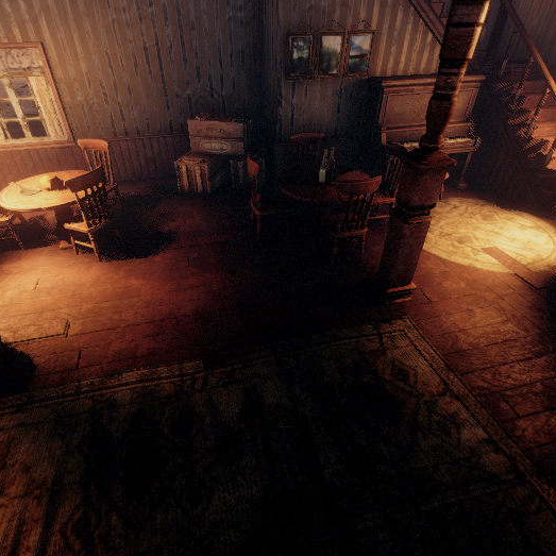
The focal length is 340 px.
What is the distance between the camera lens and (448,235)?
539 cm

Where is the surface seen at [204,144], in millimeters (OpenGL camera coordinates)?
(-1414, 2547, -6450)

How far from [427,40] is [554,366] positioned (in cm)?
572

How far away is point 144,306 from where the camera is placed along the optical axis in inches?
157

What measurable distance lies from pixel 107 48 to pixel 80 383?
19.3 ft

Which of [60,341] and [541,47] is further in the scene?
[541,47]

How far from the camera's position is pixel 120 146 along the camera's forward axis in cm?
682

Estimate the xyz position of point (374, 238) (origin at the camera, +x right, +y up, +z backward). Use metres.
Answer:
(1.47, 0.60, -5.33)

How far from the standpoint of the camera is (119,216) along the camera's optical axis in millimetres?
5861

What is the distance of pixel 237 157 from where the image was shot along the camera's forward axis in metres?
6.55

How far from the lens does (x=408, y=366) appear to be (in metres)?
3.33

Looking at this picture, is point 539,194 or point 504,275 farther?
point 539,194

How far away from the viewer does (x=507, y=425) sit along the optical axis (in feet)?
9.53

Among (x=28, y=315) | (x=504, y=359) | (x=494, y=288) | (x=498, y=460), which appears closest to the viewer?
(x=498, y=460)

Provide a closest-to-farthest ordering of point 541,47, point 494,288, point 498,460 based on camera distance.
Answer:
point 498,460 → point 494,288 → point 541,47

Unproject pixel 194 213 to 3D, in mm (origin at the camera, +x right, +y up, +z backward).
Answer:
(-1506, 1147, -5983)

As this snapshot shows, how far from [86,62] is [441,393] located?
24.4 ft

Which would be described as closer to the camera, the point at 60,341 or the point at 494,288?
the point at 60,341

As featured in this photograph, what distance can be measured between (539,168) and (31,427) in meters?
8.02

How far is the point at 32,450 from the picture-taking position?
8.42ft

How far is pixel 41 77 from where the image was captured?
583 centimetres

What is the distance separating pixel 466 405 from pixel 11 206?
5661 millimetres

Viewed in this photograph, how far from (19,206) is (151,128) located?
3.39 meters
